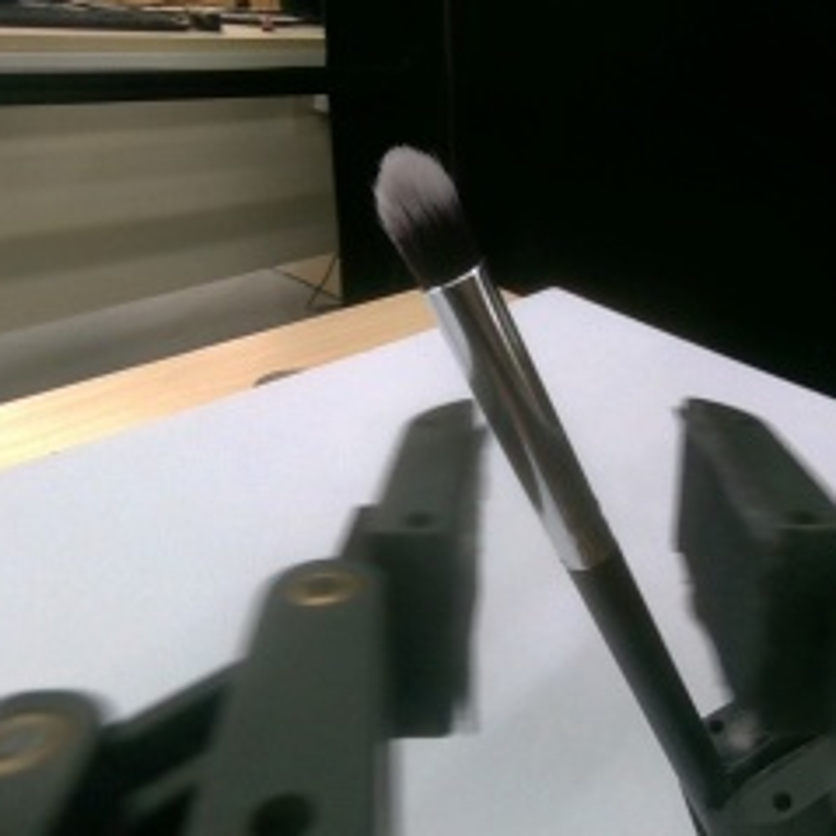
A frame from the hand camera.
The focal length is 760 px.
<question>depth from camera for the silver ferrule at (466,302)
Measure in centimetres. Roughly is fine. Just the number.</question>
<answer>8</answer>
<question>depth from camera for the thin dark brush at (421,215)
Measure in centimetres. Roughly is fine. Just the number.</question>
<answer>8</answer>
